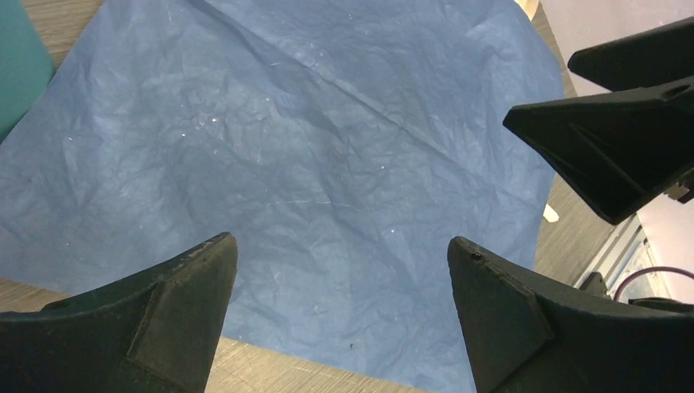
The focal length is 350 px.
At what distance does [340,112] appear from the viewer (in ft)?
1.208

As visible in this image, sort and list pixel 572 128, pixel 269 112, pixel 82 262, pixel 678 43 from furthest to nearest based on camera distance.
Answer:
pixel 269 112
pixel 82 262
pixel 678 43
pixel 572 128

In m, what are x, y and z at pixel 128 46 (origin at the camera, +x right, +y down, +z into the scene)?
(-0.167, -0.117, 0.267)

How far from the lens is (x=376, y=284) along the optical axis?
1.185ft

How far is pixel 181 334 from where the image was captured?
99mm

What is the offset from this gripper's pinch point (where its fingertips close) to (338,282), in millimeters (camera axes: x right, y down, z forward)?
(-6, 62, 190)

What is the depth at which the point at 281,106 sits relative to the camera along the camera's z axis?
0.332 m

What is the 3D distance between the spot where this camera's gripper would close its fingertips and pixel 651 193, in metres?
0.145

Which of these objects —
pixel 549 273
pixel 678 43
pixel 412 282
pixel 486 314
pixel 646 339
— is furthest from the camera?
pixel 549 273

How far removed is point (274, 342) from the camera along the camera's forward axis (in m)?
0.302

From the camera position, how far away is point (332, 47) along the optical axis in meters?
0.375

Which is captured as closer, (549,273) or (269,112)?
(269,112)

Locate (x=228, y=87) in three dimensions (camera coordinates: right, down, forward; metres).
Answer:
(-0.102, -0.097, 0.306)

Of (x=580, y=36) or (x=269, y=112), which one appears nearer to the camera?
(x=269, y=112)

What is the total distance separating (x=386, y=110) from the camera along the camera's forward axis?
0.401m

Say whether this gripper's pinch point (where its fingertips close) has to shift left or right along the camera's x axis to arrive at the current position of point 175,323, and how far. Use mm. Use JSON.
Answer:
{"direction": "left", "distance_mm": 45}

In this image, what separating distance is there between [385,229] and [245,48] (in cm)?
22.2

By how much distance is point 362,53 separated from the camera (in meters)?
0.395

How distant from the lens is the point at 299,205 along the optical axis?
33.1 centimetres

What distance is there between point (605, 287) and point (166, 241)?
648 millimetres

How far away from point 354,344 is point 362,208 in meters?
0.133

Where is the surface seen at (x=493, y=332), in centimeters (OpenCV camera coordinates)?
(4.3, 3.9, 10.2)

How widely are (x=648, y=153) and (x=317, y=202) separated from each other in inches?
9.71

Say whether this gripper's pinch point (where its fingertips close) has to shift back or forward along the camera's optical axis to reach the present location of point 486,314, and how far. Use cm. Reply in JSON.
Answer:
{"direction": "back", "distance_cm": 4.2}

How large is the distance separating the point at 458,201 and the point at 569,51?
42.0 cm

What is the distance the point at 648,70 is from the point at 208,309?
28.5 cm
